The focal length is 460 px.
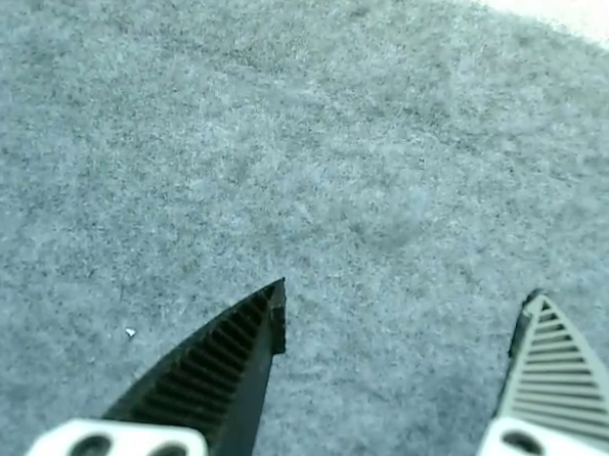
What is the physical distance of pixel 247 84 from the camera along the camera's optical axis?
174 millimetres

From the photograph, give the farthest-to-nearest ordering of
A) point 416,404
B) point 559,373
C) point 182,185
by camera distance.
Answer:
point 182,185 → point 416,404 → point 559,373

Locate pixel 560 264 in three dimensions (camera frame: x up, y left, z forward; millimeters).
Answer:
(-12, -84, 151)

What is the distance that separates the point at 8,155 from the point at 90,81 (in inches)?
1.56

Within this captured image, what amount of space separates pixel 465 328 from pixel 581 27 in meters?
0.13

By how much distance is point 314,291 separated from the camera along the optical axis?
150 mm

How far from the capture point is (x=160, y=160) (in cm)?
16.6

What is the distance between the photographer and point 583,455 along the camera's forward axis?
6.8 cm

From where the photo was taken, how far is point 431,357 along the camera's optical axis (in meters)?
0.14

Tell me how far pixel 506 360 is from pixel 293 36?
0.14 metres

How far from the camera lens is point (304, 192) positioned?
0.527 feet

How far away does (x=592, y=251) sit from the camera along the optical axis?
0.15m

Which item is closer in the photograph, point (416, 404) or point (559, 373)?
point (559, 373)

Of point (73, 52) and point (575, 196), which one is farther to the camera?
point (73, 52)

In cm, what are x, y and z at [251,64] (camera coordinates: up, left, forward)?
(6.2, 2.0, 17.6)

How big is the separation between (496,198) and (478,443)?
78 millimetres

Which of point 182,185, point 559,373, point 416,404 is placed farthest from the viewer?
point 182,185

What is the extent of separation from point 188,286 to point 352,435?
0.07m

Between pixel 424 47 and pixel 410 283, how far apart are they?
92 mm

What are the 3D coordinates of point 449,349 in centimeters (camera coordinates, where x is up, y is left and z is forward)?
(-3.8, -4.5, 14.4)

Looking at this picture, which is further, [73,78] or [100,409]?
[73,78]

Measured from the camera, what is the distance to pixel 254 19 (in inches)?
7.16

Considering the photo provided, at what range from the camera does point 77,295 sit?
0.15 meters
